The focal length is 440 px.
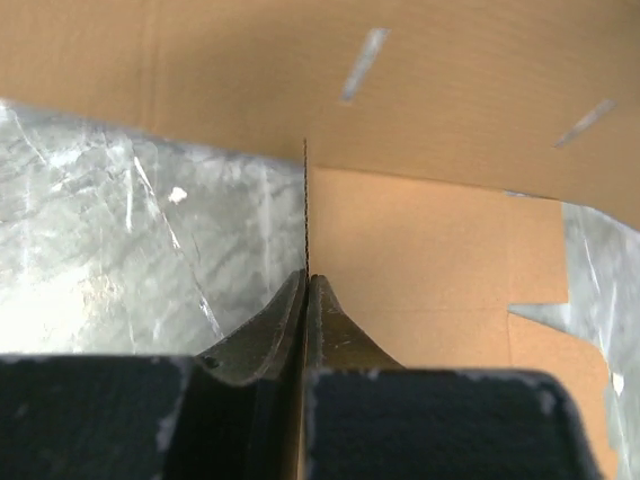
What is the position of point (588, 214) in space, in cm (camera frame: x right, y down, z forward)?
(15.4, -1.5, 24.8)

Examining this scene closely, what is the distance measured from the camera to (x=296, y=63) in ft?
0.47

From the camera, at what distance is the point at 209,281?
0.18 meters

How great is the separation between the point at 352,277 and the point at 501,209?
0.09 meters

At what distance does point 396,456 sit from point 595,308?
0.25 m

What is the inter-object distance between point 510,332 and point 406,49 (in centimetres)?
14.6

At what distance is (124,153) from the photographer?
6.83 inches

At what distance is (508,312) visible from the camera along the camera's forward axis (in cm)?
21.6

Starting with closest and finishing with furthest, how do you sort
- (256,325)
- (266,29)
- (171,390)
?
(171,390), (256,325), (266,29)

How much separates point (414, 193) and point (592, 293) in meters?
0.12

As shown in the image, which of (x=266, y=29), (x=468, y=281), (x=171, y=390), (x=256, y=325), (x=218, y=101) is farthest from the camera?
(x=468, y=281)

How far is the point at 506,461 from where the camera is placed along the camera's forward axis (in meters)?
0.03

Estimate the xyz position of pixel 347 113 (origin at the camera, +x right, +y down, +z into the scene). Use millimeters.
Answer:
(10, -47, 163)

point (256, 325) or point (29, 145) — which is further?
point (29, 145)

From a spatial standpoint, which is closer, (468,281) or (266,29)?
(266,29)

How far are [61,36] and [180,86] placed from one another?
0.04 meters

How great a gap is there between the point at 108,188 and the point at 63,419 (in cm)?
15.5

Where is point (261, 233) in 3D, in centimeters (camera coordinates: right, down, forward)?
(-2.4, -0.3, 18.6)

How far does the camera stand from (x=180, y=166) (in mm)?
180

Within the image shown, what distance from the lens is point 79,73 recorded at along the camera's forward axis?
144mm

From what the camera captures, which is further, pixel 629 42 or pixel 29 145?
pixel 29 145

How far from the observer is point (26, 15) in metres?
0.13

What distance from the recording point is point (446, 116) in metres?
0.17
